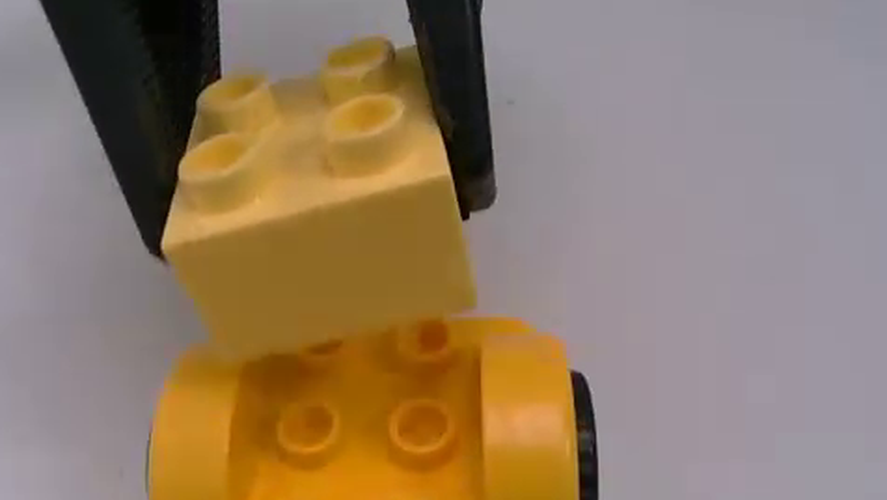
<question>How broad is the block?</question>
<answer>3.2 cm.</answer>
